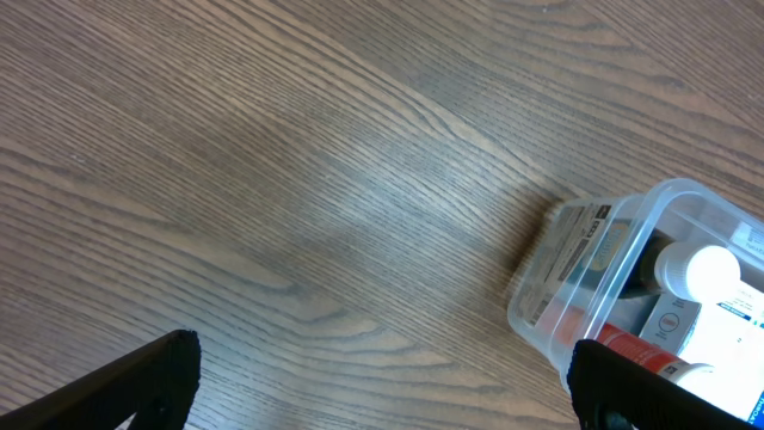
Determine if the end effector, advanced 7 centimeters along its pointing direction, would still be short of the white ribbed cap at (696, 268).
Yes.
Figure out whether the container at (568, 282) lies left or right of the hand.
Right.
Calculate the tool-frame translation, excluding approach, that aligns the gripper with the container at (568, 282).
Right: 11.2 centimeters, down: 6.5 centimeters.
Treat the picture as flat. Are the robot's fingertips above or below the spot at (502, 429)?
Above.
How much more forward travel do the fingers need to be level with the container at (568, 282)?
Approximately 12.0 centimeters.
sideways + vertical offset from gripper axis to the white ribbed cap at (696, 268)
Right: 15.4 centimeters, down: 3.3 centimeters.
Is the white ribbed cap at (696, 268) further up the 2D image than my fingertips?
Yes.
